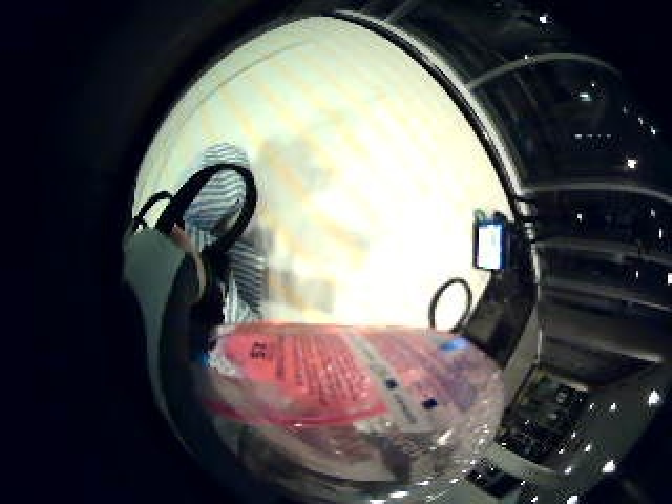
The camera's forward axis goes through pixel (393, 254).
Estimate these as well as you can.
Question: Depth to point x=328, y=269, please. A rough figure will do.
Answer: ~25 centimetres

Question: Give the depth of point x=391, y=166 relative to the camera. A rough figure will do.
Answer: ~27 centimetres

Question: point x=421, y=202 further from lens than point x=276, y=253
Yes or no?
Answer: yes

